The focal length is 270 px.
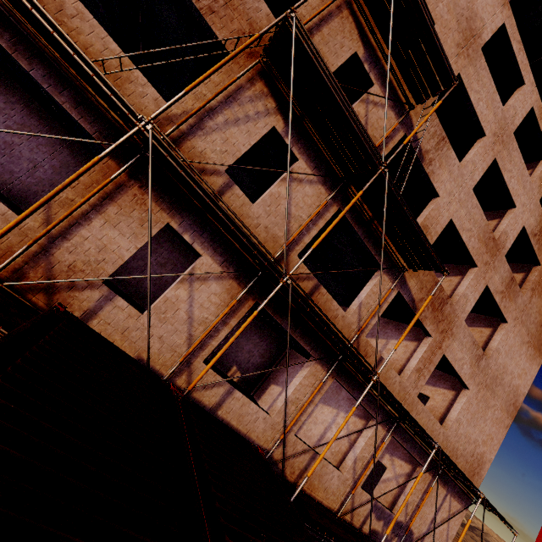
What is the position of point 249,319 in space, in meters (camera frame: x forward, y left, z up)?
(5.79, 0.46, -1.04)

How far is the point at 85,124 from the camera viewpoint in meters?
5.80

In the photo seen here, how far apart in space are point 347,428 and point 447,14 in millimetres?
16483

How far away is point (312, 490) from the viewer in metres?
9.02

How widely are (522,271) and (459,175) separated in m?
8.67

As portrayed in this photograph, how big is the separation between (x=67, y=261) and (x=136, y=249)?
4.51ft

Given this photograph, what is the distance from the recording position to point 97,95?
17.8 feet

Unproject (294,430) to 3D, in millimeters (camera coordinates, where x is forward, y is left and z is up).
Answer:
(8562, -736, -5044)

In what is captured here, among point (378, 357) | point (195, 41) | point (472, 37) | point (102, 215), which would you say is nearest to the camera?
point (102, 215)

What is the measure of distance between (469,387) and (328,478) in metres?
7.99

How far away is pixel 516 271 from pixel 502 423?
8.23 metres

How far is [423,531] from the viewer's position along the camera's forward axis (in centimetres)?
1171

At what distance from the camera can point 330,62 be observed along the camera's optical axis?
8203mm

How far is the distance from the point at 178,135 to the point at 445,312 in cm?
1174

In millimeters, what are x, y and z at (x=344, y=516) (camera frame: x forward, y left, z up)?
(9445, -2553, -8545)

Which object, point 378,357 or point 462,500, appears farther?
point 462,500

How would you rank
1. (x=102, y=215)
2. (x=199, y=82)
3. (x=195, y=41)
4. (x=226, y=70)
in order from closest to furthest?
(x=199, y=82), (x=102, y=215), (x=226, y=70), (x=195, y=41)

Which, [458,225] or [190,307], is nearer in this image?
[190,307]

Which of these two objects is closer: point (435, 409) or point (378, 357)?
point (378, 357)

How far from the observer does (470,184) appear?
11414 millimetres

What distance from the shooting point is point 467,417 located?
1251 cm

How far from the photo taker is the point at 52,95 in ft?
18.2

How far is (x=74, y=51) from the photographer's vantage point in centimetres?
456
